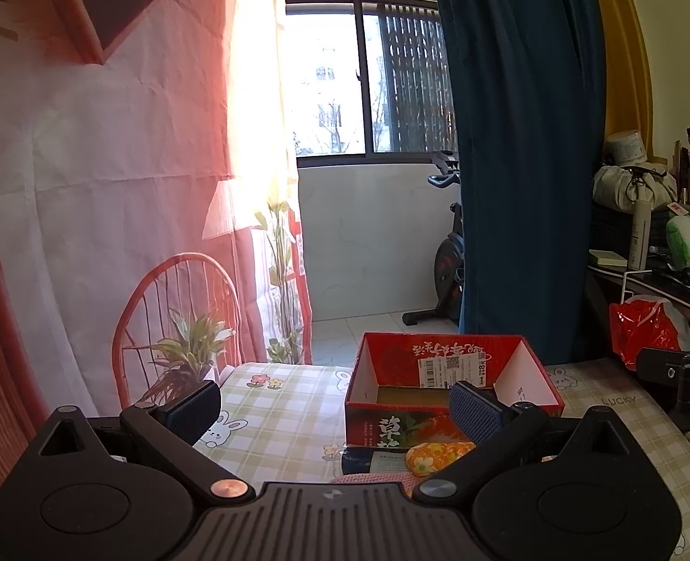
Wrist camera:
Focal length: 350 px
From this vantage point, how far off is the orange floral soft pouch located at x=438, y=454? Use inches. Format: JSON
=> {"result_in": 14.0}
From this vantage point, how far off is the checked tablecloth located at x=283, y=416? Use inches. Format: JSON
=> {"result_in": 24.0}
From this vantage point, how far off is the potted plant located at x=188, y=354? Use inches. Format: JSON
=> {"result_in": 24.1}
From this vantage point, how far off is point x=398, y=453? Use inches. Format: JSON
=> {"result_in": 16.3}
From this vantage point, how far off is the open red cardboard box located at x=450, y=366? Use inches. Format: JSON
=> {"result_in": 24.9}
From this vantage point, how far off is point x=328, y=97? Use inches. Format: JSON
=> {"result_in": 82.7}
